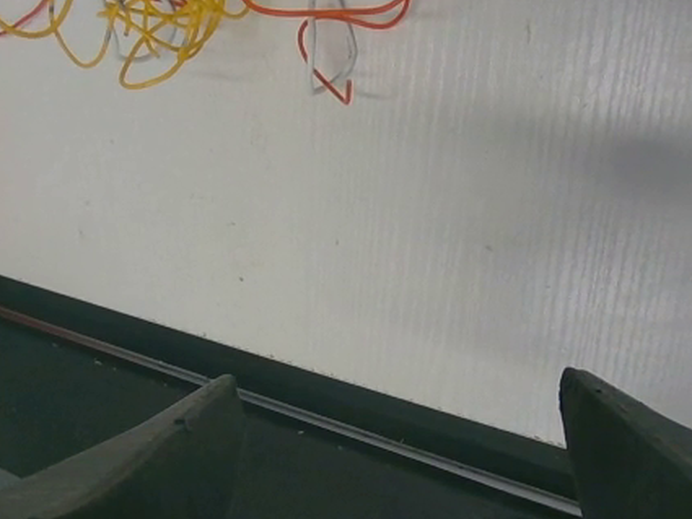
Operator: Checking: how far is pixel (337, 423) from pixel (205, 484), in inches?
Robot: ~8.5 inches
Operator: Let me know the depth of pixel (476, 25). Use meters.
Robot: ~0.243 meters
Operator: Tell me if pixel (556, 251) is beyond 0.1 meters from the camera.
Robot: yes
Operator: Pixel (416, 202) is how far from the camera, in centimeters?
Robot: ~27.4 centimeters
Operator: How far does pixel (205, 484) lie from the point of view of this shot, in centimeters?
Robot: ~12.0 centimeters
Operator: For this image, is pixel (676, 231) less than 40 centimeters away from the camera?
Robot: yes
